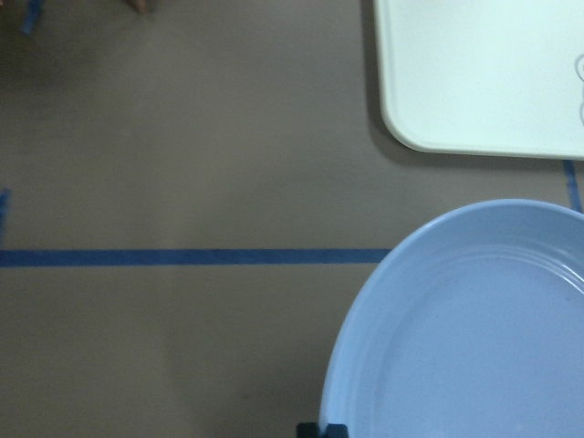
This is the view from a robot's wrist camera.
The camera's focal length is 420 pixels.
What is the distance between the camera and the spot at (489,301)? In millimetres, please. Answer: approx. 203 mm
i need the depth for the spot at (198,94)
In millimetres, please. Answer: approx. 297 mm
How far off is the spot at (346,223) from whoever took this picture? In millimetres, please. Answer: approx. 297 mm
